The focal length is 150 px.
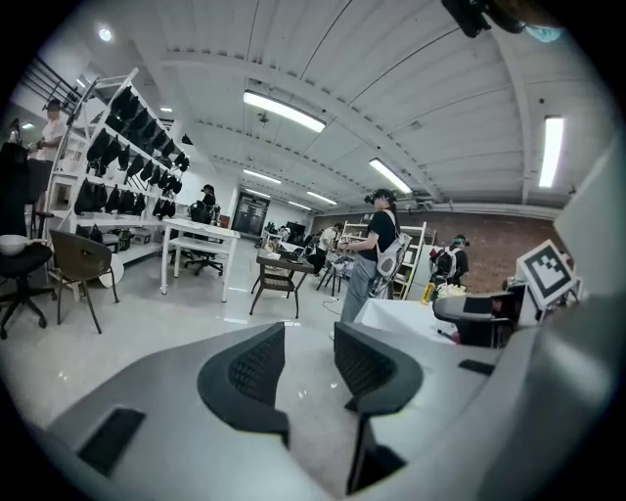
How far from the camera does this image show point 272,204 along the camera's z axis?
509.0cm

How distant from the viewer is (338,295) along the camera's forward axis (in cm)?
313.1

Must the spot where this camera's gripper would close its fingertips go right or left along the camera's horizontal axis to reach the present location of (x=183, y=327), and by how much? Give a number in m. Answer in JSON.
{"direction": "left", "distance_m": 1.156}

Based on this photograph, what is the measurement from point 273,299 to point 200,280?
3.851ft

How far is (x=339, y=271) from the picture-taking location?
301.7 centimetres

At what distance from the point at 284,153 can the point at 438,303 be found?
14.089 feet

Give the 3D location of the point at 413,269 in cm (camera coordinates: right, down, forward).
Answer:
(236.8, 43.6, 307.3)

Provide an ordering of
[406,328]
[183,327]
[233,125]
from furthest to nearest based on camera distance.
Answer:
1. [233,125]
2. [183,327]
3. [406,328]

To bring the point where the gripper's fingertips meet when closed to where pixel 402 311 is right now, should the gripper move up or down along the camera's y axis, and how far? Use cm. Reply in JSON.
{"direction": "down", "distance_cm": 23.6}

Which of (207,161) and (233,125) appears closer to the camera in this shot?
(233,125)

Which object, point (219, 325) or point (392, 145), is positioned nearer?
point (219, 325)

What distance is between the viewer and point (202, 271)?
7.288 ft

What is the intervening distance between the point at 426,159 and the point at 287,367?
3.841 m

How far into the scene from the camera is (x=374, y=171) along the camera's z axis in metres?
3.345

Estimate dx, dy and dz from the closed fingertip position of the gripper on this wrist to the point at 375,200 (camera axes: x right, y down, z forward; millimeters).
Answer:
(628, -572, 1282)

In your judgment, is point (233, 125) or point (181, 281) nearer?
point (181, 281)

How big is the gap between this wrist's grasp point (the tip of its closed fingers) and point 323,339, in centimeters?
170.4

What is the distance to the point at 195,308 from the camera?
4.226 feet

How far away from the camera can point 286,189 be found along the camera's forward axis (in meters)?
5.029

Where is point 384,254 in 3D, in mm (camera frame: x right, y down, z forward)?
(630, 34, 1210)

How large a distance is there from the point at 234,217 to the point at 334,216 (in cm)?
365.3

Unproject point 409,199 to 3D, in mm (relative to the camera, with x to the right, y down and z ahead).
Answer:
(2717, -1460, 3594)

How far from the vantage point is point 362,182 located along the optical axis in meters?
4.170

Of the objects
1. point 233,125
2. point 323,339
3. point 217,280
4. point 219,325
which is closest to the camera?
point 219,325

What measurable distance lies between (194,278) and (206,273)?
1.113 ft

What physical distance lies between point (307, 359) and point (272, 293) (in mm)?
1362

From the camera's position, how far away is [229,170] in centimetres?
452.7
